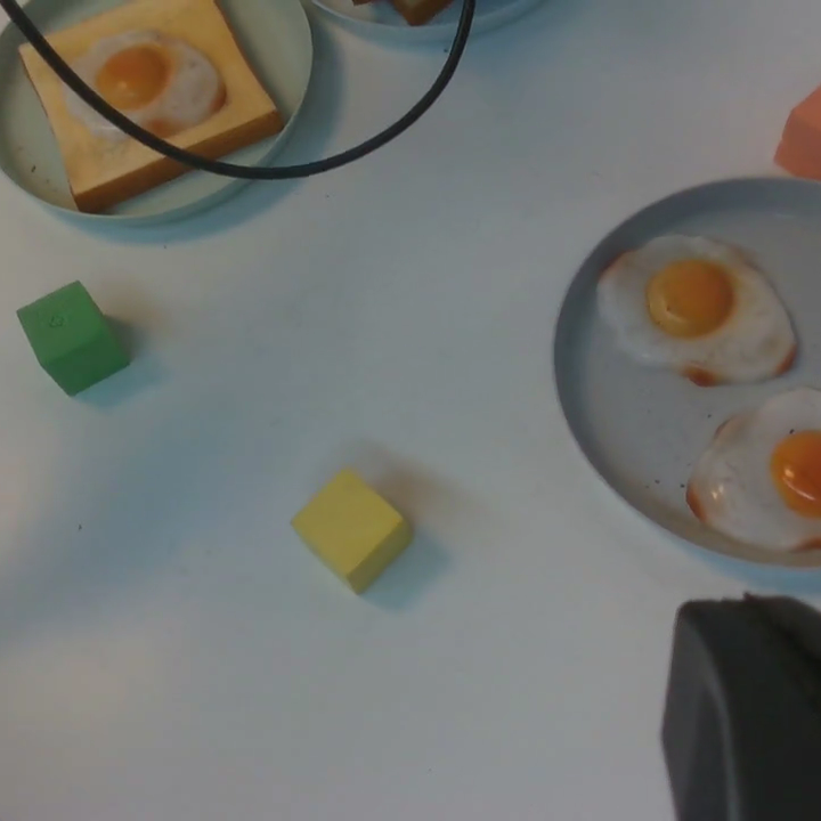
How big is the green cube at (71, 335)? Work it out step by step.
Physical span ~ 4.7 cm
Opposite edges: (49, 295), (96, 381)
Apparent span = sqrt((96 - 49)**2 + (381 - 295)**2) = 98 px
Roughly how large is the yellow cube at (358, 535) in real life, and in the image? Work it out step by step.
Physical span ~ 4.3 cm
Opposite edges: (317, 494), (388, 564)
Apparent span = sqrt((388 - 317)**2 + (564 - 494)**2) = 100 px
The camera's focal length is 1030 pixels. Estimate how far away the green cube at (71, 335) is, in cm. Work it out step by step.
Depth = focal length * physical span / apparent span = 1030 * 4.7 / 98 = 49.4 cm
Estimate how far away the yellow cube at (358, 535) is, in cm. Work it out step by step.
Depth = focal length * physical span / apparent span = 1030 * 4.3 / 100 = 44.3 cm
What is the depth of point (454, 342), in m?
0.49
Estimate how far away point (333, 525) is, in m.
0.43
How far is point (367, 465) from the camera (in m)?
0.48
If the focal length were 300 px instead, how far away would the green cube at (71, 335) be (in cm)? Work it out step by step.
Depth = focal length * physical span / apparent span = 300 * 4.7 / 98 = 14.4 cm
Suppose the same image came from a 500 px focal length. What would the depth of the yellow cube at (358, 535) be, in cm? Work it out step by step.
Depth = focal length * physical span / apparent span = 500 * 4.3 / 100 = 21.5 cm
